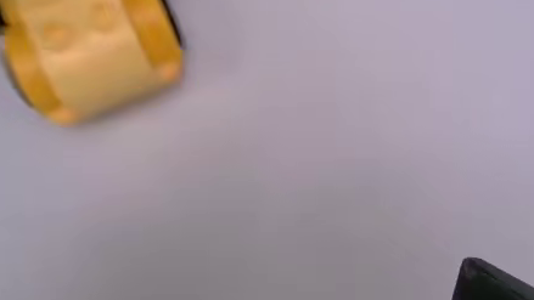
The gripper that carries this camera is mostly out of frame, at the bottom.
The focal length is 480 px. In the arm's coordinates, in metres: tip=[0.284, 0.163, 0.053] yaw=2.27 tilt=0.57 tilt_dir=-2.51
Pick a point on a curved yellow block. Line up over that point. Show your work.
Curved yellow block: at (90, 41)
Spot straight below the gripper: (214, 230)
Error right in the image ≈ -0.040 m
Error up in the image ≈ 0.064 m
Image right, in the arm's axes = (cos(yaw), sin(yaw)) = (cos(2.27), sin(2.27)) = (-0.644, 0.765)
Image up, in the arm's axes = (-sin(yaw), cos(yaw)) = (-0.765, -0.644)
Move = error right × image right + error up × image up = -0.040 × (-0.644, 0.765) + 0.064 × (-0.765, -0.644) = (-0.023, -0.072) m
Target = tip + move = (0.284, 0.163) + (-0.023, -0.072) = (0.261, 0.091) m
Length of the move = √((-0.023)² + (-0.072)²) = 0.076 m
Already lined up (within 0.02 m)? 0.076 ≥ 0.02, so no
